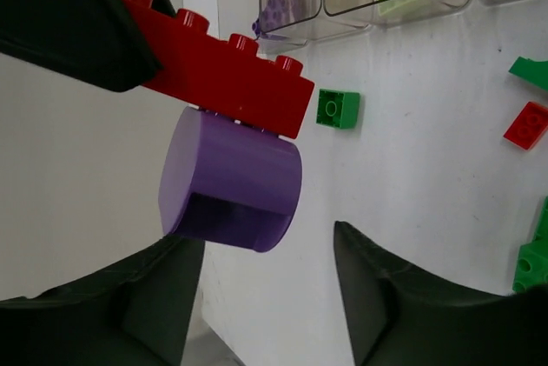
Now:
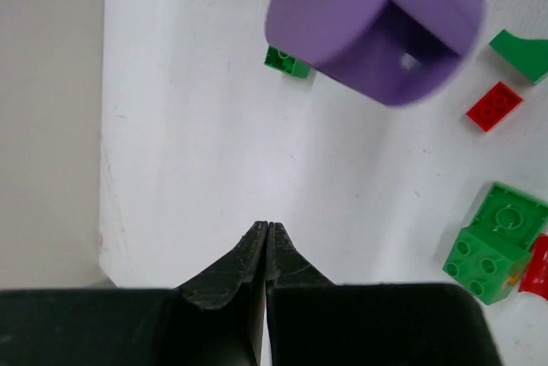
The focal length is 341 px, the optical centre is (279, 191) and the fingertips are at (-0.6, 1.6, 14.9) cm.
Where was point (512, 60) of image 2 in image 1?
[535, 81]
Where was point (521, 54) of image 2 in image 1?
[543, 74]
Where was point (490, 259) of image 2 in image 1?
out of view
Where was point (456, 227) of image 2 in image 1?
[521, 245]
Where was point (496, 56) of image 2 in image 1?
[519, 79]
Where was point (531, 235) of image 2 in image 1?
out of view
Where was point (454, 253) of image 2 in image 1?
[518, 271]
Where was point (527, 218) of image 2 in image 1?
out of view
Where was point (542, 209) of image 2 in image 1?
out of view
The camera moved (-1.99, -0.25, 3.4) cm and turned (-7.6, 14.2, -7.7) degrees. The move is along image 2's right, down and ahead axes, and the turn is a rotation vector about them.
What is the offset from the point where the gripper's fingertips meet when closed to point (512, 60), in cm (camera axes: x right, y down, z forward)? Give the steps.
Same point in image 1: (535, 81)
Lens distortion: small
Corrected for the turn = (535, 81) rotated by (7.6, -14.2, 7.7) degrees = (443, 76)
Shift in x = 443 − 512 = -69 px
Pixels from centre = 443 − 279 = 164 px
Depth = (focal length × move right − pixels from centre × move ahead) ÷ shift = (341 × (-1.99) − 164 × 3.4) ÷ (-69) = (-678.59 − 557.6) ÷ (-69) = -1236.19 ÷ (-69) = 17.9 cm
Right of the camera ≈ 12.4 cm
Down from the camera ≈ -7.0 cm
Offset = (right, down, depth) − fingertips = (12.4, -7.0, 17.9) − (-0.6, 1.6, 14.9) = (13.0, -8.6, 3.0) cm
Between the fingers? no
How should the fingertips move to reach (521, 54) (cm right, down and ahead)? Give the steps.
Same point in image 1: (543, 74)
Lens distortion: small
Corrected for the turn = (543, 74) rotated by (7.6, -14.2, 7.7) degrees = (450, 71)
Shift in x = 450 − 521 = -71 px
Pixels from centre = 450 − 279 = 171 px
Depth = (focal length × move right − pixels from centre × move ahead) ÷ shift = (341 × (-1.99) − 171 × 3.4) ÷ (-71) = (-678.59 − 581.4) ÷ (-71) = -1259.99 ÷ (-71) = 17.7 cm
Right of the camera ≈ 12.7 cm
Down from the camera ≈ -7.2 cm
Offset = (right, down, depth) − fingertips = (12.7, -7.2, 17.7) − (-0.6, 1.6, 14.9) = (13.3, -8.8, 2.8) cm
Between the fingers? no
